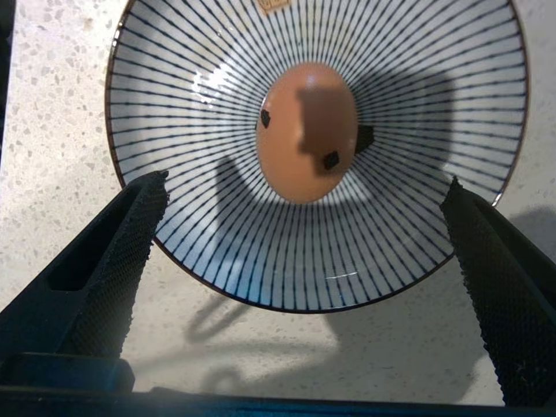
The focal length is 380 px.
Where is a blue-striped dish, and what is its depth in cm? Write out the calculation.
Pixel: (426, 55)
Edges: (113, 156), (516, 156)
Apparent size = 516 − 113 = 403 px
True size ≈ 18.3 cm
Distance = focal length × true size ÷ apparent size = 380 × 18.3 ÷ 403 = 17.3 cm
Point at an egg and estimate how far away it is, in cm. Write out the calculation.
Pixel: (307, 119)
Edges: (306, 62), (306, 202)
Apparent size = 202 − 62 = 140 px
True size ≈ 5.8 cm
Distance = focal length × true size ÷ apparent size = 380 × 5.8 ÷ 140 = 15.7 cm
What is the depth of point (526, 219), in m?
0.210
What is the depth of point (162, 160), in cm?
18.3
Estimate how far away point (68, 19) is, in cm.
17.7
